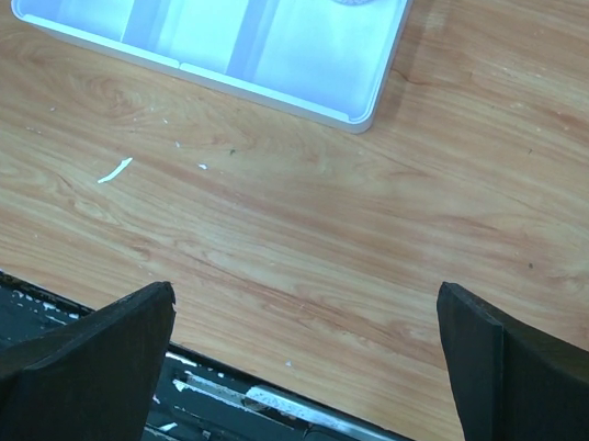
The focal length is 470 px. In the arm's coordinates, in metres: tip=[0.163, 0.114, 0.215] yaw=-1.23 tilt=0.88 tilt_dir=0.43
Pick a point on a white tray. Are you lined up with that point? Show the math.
White tray: at (244, 31)
Going straight down, the gripper lands at: (344, 260)
Error right in the picture ≈ -0.074 m
Error up in the picture ≈ 0.171 m
Picture right, in the arm's axes = (cos(yaw), sin(yaw)) = (cos(-1.23), sin(-1.23)) = (0.334, -0.942)
Picture up, in the arm's axes = (-sin(yaw), cos(yaw)) = (0.942, 0.334)
Move = error right × picture right + error up × picture up = -0.074 × (0.334, -0.942) + 0.171 × (0.942, 0.334) = (0.136, 0.127) m
Target = tip + move = (0.163, 0.114) + (0.136, 0.127) = (0.299, 0.241) m
Distance to move = √(0.136² + 0.127²) = 0.186 m
Lined up (within 0.02 m)? 0.186 ≥ 0.02, so no
